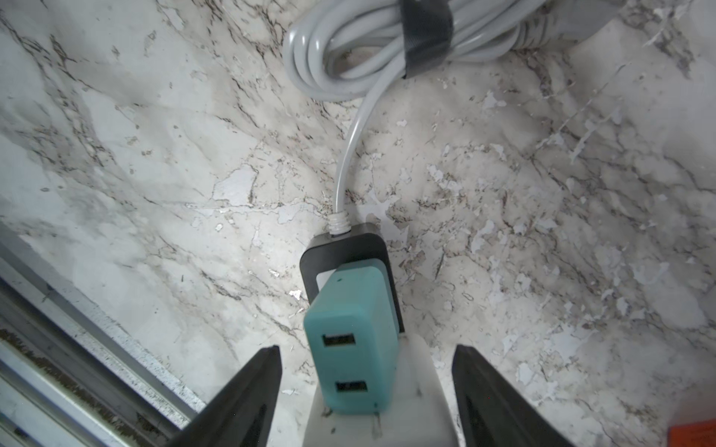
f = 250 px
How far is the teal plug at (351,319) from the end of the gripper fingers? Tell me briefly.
The gap from the gripper tips to the teal plug at (351,319) is around 2.2 centimeters.
